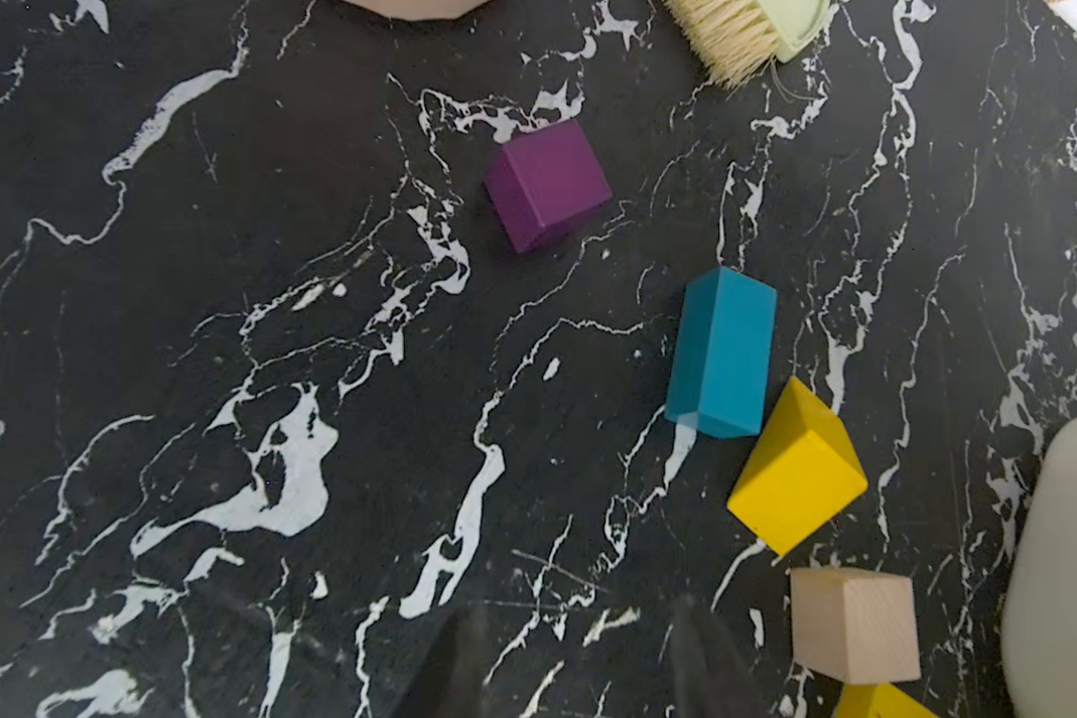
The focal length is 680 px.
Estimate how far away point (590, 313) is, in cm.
24.5
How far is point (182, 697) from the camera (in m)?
0.176
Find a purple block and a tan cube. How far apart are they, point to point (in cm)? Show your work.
Purple block: pixel (548, 186), depth ≈ 21.9 cm
Tan cube: pixel (857, 643), depth ≈ 21.6 cm
Difference in the image plane ≈ 16.9 cm
Depth difference = 21.9 − 21.6 = 0.3 cm
Straight-line distance = √(difference in the image plane² + depth difference²) = √(16.9² + 0.3²) = 16.9 cm
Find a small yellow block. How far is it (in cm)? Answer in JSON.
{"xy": [803, 480], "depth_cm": 23.5}
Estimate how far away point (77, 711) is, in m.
0.168
